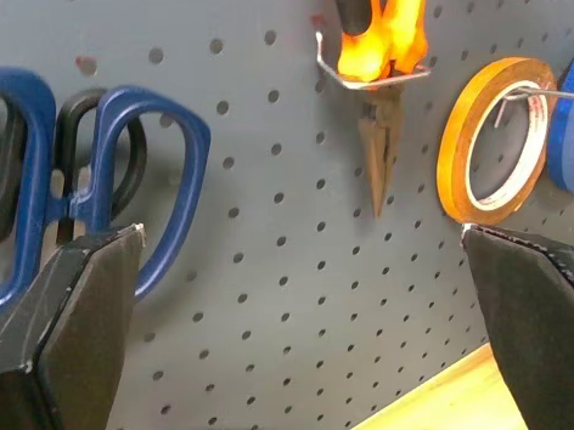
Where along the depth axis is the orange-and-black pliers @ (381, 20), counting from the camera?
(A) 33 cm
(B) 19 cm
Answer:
(B) 19 cm
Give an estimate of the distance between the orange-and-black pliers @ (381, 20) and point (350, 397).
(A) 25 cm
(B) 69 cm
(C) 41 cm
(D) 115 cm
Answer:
(A) 25 cm
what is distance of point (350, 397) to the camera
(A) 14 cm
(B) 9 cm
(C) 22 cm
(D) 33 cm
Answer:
(D) 33 cm
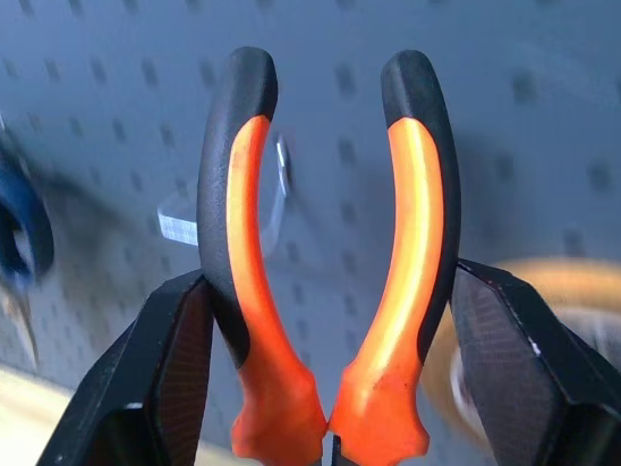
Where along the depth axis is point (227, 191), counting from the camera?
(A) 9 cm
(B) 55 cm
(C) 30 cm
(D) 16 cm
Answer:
(A) 9 cm
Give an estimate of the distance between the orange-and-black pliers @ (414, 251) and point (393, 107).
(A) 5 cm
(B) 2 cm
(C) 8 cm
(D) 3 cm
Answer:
(D) 3 cm
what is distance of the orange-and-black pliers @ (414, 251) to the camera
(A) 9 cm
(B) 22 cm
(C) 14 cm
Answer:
(A) 9 cm
